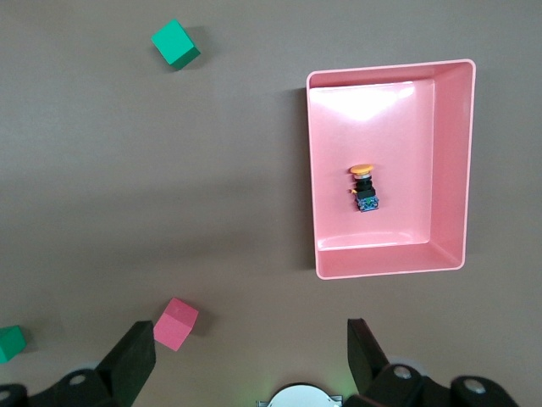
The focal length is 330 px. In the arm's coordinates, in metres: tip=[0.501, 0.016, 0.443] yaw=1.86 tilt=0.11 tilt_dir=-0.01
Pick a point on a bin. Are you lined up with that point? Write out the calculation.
Bin: at (389, 69)
Spot straight below the gripper: (272, 184)
Gap right in the image ≈ 0.175 m
Gap up in the image ≈ 0.181 m
Image right, in the arm's axes = (cos(yaw), sin(yaw)) = (cos(1.86), sin(1.86)) = (-0.285, 0.958)
Image up, in the arm's axes = (-sin(yaw), cos(yaw)) = (-0.958, -0.285)
Move = gap right × image right + gap up × image up = 0.175 × (-0.285, 0.958) + 0.181 × (-0.958, -0.285) = (-0.223, 0.116) m
New position = tip + move = (0.501, 0.016) + (-0.223, 0.116) = (0.278, 0.132) m
Length of the move = √((-0.223)² + 0.116²) = 0.251 m
Lined up (within 0.02 m)? 0.251 ≥ 0.02, so no
